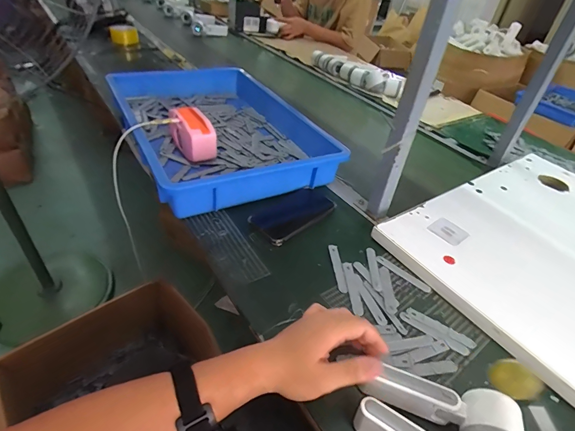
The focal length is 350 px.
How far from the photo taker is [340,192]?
2.413 ft

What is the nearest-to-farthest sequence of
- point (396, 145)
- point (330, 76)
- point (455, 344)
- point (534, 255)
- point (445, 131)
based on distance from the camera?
point (455, 344)
point (396, 145)
point (534, 255)
point (445, 131)
point (330, 76)

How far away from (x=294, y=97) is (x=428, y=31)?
1.099 metres

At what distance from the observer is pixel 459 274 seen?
0.552m

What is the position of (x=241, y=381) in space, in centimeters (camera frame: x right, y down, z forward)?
(-4.7, 17.0, 35.7)

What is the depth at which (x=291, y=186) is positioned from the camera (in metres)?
0.683

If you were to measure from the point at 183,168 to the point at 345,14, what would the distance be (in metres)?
1.497

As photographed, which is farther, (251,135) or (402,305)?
(251,135)

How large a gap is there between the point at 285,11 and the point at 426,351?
2.087m

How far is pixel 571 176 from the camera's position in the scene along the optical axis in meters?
0.830

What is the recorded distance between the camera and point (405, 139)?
56.7 cm

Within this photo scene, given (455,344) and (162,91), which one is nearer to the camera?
(455,344)

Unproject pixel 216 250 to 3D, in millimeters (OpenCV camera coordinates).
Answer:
(-115, 57, 565)

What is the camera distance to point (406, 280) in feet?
1.815

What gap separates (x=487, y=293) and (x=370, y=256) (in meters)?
0.185

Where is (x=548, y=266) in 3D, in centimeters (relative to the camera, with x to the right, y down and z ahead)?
(47.5, 9.3, 63.4)

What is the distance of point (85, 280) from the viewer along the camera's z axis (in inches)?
57.10

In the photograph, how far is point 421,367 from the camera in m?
0.436

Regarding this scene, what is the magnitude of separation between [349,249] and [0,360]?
29.88 inches

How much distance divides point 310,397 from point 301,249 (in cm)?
25.9

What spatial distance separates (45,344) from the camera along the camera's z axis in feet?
2.597

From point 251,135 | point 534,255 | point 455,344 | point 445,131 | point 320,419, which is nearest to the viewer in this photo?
point 320,419

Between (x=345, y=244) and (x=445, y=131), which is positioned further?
(x=445, y=131)
